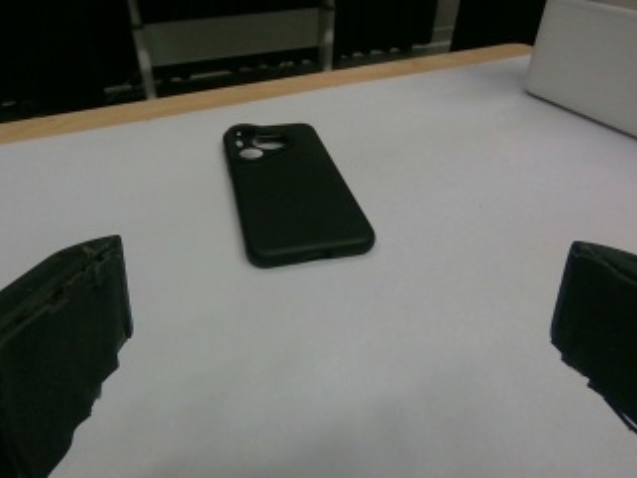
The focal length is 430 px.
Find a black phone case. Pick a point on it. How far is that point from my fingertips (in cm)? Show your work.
Where the fingertips would meet: at (337, 268), depth ≈ 11.4 cm
Black phone case: at (297, 194), depth ≈ 28.7 cm
Ahead = object depth - fingertip depth = 28.7 - 11.4 = 17.3 cm
Right of the fingertips ≈ -1.2 cm
Down from the fingertips ≈ -3.8 cm
Total distance = sqrt(ahead^2 + right^2 + down^2) = sqrt(17.3^2 + (-1.2)^2 + (-3.8)^2) = 17.8 cm
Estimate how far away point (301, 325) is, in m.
0.216
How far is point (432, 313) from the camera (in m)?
0.224
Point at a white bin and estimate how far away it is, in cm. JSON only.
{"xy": [626, 68], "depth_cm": 36.7}
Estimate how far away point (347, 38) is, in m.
2.356
